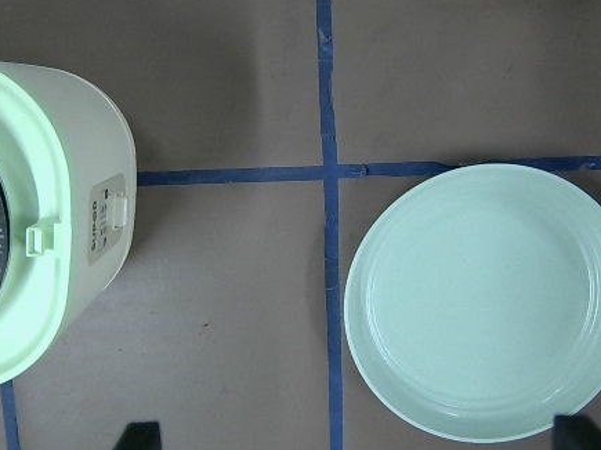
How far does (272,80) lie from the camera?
17.17 inches

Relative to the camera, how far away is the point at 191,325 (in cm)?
47.6

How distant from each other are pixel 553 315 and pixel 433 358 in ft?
0.300

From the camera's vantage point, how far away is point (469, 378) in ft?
1.544

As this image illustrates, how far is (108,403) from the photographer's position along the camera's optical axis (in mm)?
491

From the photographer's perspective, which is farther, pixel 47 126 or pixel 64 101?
pixel 64 101

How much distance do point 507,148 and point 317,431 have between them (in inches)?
9.96

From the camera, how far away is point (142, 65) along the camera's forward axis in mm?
436

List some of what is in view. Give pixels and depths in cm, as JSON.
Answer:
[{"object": "pale green plate", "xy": [489, 301], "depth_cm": 45.8}, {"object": "small label panel", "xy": [107, 221], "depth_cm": 35.7}]

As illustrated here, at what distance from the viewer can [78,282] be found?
318 millimetres

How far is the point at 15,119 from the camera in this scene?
0.272m

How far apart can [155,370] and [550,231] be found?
11.98 inches

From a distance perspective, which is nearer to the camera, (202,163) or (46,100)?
(46,100)

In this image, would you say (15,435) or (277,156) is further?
(15,435)

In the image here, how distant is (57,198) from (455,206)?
26.3 cm

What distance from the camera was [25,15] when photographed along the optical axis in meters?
0.432

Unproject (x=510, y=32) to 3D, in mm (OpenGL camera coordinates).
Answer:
(142, 130, -424)

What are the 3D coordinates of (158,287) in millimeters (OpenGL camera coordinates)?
(-104, -46, -471)
